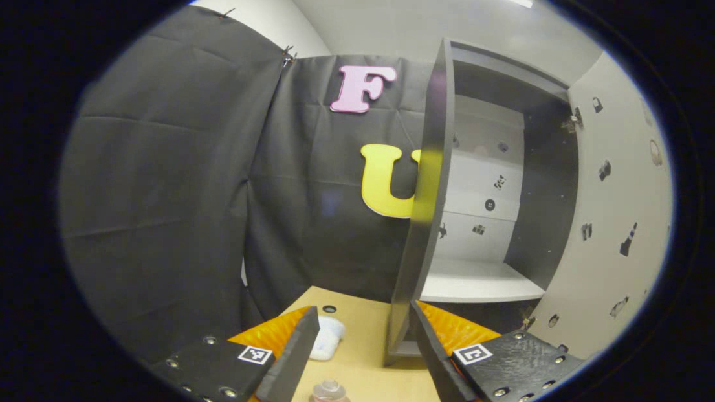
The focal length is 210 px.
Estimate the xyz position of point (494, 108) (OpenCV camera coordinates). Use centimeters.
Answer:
(48.2, -38.2, 55.2)

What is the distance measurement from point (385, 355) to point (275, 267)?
0.658 metres

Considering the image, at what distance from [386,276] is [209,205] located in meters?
0.807

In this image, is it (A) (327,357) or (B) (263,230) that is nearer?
(A) (327,357)

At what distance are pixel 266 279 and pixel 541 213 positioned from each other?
1.177 metres

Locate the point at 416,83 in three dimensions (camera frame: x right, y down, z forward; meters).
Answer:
(0.261, -0.609, 0.777)

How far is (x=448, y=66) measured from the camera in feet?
0.997

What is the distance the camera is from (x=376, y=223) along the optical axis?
0.812m

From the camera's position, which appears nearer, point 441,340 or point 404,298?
point 441,340

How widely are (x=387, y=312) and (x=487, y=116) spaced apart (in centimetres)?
94.5

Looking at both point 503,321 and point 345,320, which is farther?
point 345,320

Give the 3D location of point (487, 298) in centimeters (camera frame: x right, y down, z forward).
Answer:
(27.6, 23.4, 33.1)

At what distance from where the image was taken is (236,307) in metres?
0.763

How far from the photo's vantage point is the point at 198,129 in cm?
57.2

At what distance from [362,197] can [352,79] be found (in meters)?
0.638

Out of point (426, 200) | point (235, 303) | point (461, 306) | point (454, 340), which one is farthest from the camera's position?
point (235, 303)

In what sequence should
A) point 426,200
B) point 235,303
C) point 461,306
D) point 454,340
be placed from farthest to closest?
point 235,303, point 461,306, point 426,200, point 454,340

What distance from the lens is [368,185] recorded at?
815 mm

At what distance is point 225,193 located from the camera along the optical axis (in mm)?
736

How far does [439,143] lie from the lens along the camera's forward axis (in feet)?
1.150

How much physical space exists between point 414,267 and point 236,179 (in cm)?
79.4

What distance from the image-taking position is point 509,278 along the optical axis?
0.424 metres

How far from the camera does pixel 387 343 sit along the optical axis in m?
0.546
